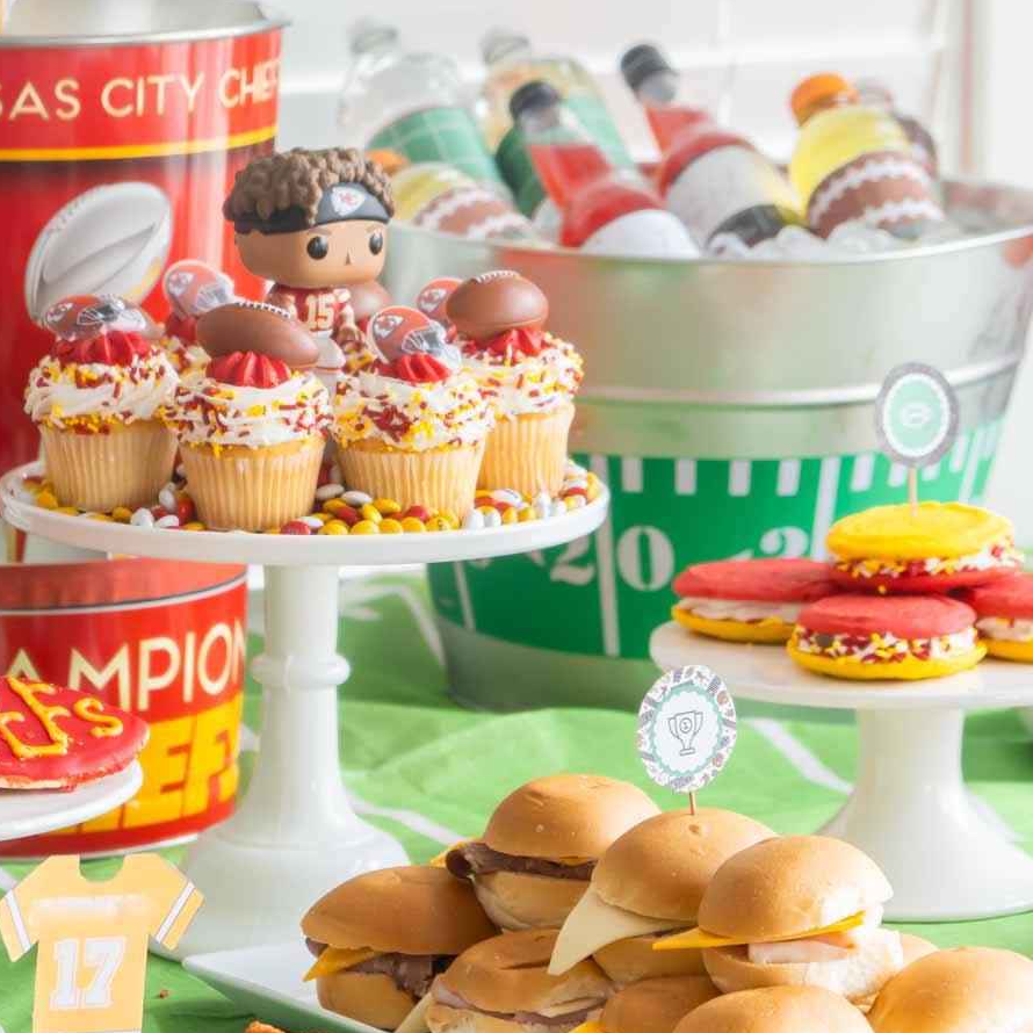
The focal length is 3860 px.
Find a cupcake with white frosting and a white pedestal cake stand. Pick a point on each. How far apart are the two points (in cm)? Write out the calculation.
Cupcake with white frosting: pixel (518, 378), depth: about 164.8 cm
White pedestal cake stand: pixel (295, 705), depth: about 166.1 cm
Gap in the image plane: about 17.0 cm
Depth gap = 166.1 - 164.8 = 1.3 cm
Total distance = sqrt(gap in the image plane^2 + depth gap^2) = sqrt(17.0^2 + 1.3^2) = 17.0 cm
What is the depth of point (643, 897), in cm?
138.4
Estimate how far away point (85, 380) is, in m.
1.607
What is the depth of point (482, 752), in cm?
188.1
